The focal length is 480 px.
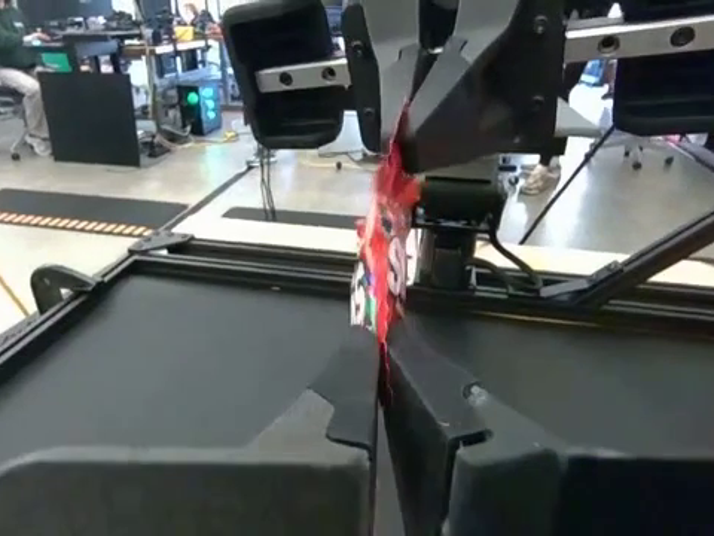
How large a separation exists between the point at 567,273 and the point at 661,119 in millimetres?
401

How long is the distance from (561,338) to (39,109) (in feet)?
15.216

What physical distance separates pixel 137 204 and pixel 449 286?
2.943 meters

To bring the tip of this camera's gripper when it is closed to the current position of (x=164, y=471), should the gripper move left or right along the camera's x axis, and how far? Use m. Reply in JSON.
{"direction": "left", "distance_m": 0.019}

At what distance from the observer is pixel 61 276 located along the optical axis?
0.497 metres

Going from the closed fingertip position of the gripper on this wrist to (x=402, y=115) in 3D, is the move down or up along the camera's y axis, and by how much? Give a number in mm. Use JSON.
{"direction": "up", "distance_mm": 59}

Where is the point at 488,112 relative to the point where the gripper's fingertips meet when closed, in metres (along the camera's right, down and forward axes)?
(0.039, -0.072, 0.052)

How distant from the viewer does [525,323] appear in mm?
487

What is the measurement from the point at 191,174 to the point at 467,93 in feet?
12.100

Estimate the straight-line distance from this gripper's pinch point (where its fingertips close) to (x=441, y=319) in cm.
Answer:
39.0

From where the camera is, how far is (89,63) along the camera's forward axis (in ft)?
11.581

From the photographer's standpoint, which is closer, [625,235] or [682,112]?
[682,112]

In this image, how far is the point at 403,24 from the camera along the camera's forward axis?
0.518 feet

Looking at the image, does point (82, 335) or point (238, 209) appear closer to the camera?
point (82, 335)

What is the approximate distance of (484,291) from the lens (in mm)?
511

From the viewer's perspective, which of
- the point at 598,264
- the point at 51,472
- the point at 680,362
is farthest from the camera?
the point at 598,264

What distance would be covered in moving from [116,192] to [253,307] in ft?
10.327

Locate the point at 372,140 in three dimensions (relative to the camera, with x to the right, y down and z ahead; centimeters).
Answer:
(0.6, -5.0, 19.2)

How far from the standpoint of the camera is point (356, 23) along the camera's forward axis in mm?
170

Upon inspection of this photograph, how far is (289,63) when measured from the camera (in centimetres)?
20.8

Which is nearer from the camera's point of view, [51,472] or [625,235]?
[51,472]

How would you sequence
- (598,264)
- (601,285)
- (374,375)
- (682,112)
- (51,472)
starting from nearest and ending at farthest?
(51,472) < (374,375) < (682,112) < (601,285) < (598,264)

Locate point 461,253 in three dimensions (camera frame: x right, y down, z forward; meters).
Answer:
(0.106, -0.014, 0.495)

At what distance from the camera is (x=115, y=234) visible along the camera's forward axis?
2.613m

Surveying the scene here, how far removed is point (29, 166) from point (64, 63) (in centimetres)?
87.5

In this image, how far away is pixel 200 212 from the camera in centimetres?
289.3

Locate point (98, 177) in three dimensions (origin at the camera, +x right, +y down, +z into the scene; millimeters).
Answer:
(-1917, -669, 3477)
